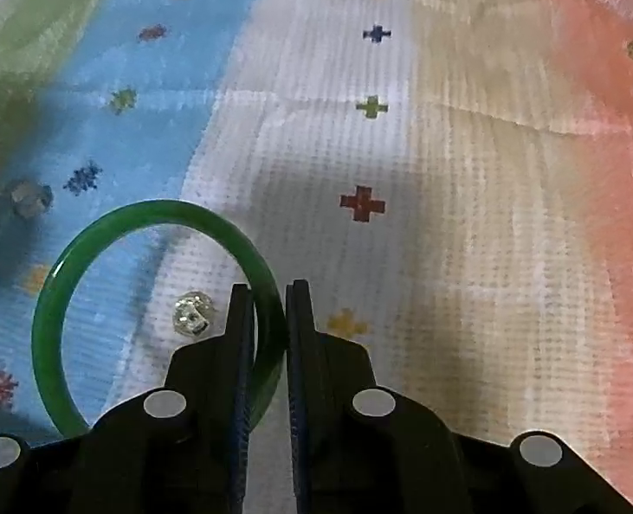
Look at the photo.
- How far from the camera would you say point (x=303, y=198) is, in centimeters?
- approximately 23.9 cm
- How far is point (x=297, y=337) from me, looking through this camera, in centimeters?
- approximately 10.1 cm
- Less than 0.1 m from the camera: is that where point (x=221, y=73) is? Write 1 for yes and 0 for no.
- 0
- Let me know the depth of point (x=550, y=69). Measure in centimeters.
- approximately 27.7 cm
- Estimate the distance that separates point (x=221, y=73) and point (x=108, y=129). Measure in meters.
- approximately 0.071 m
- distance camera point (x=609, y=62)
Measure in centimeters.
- approximately 28.1 cm
